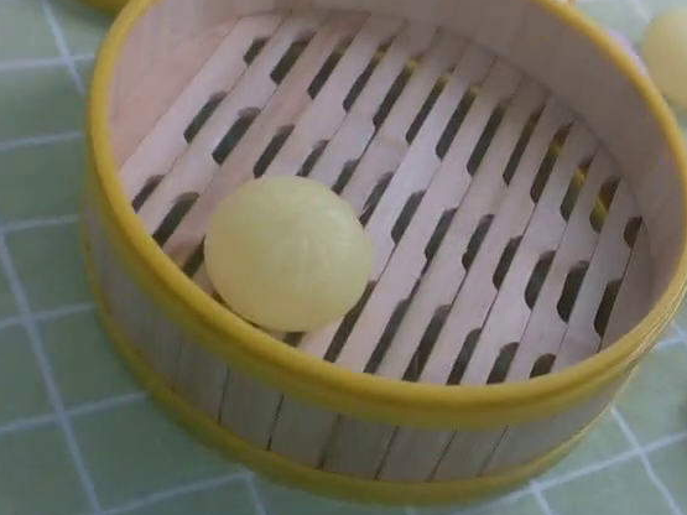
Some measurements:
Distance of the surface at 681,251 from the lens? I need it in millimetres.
400 mm.

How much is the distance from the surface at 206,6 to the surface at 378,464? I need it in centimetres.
19.2 cm.

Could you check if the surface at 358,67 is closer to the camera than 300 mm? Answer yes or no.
No.

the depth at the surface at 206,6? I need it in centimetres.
44.1 cm.

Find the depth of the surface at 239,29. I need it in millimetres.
463 mm.

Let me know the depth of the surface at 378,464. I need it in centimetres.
36.0 cm.

